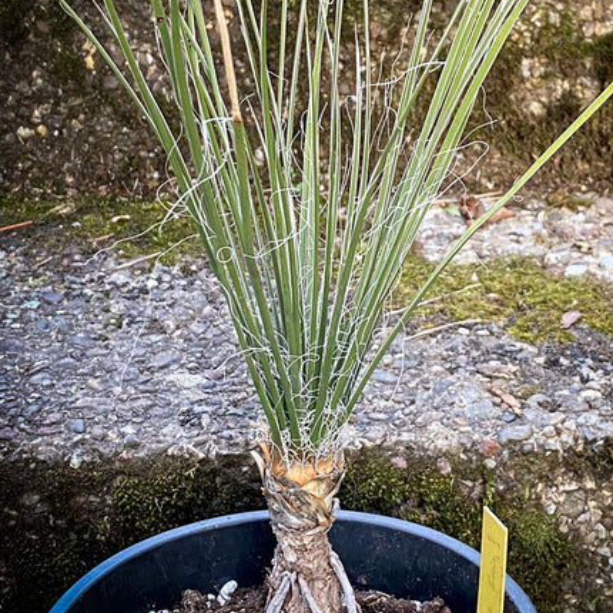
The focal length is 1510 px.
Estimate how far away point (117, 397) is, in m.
0.785
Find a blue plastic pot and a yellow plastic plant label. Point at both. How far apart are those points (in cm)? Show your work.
Blue plastic pot: pixel (247, 562), depth ≈ 65.7 cm
Yellow plastic plant label: pixel (491, 589), depth ≈ 59.6 cm
Difference across the image ≈ 10.2 cm
Depth difference = 65.7 − 59.6 = 6.1 cm
Total distance = √(difference across the image² + depth difference²) = √(10.2² + 6.1²) = 11.9 cm
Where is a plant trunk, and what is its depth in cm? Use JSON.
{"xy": [308, 563], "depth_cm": 60.2}
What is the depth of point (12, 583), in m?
0.718
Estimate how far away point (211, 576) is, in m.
0.652
